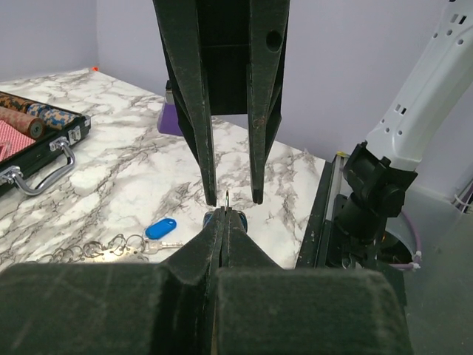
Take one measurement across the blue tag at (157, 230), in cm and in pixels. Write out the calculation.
Physical size ≈ 4.5 cm
Edge pixels: (147, 236), (175, 221)
Size in the image = √((175 − 147)² + (236 − 221)²) = 32 px
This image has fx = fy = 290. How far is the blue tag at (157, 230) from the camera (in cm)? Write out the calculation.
Distance from the camera = focal length × physical size ÷ size in the image = 290 × 4.5 ÷ 32 = 40.8 cm
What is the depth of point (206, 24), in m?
0.16
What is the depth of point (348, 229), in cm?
45.8
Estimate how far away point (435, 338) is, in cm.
35.0
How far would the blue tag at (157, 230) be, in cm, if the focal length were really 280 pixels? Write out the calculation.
Distance from the camera = focal length × physical size ÷ size in the image = 280 × 4.5 ÷ 32 = 39.4 cm
